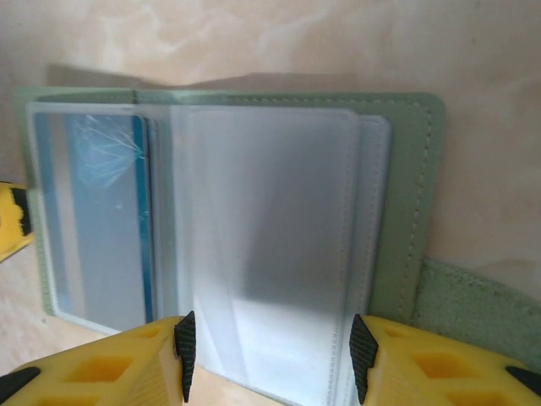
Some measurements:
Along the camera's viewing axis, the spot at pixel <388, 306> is 3.7 in out.
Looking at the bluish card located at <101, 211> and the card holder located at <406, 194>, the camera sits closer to the card holder.
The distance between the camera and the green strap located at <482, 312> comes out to 3.3 in.
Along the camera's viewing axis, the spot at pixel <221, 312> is 4.7 in out.
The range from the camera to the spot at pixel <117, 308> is 5.3 in.
